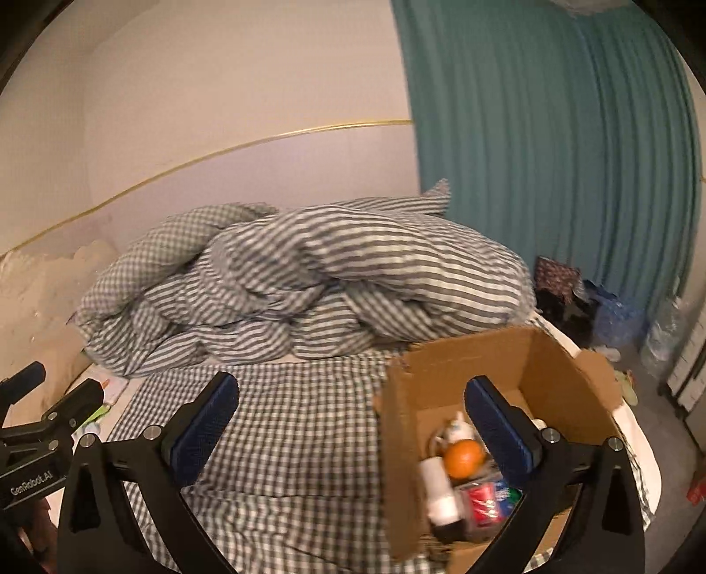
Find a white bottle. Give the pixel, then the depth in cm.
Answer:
(437, 490), 26.3 cm

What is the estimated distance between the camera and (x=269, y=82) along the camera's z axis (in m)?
1.00

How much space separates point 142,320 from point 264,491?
54.9 cm

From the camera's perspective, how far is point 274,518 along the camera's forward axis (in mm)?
287

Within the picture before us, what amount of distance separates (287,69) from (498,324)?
1420 mm

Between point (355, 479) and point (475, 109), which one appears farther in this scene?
point (475, 109)

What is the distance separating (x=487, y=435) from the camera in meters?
0.09

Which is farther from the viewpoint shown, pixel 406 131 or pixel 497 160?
pixel 497 160

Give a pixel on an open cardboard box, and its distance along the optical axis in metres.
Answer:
(552, 367), 0.325 metres

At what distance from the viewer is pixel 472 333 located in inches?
15.82

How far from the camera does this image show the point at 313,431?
1.464 feet

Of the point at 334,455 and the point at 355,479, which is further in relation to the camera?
the point at 334,455

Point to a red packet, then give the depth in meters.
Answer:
(483, 501), 0.209 meters

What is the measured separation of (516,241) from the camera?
1580 mm

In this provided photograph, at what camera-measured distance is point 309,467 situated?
375 millimetres

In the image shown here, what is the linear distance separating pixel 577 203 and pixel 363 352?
1977 millimetres

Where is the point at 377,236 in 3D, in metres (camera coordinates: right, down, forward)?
(0.038, -0.095, 0.424)

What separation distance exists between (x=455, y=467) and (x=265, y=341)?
0.49 m

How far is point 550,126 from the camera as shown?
116.2 cm

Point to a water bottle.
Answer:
(662, 336)

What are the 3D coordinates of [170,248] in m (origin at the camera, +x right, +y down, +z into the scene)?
(-0.452, -0.117, 0.556)
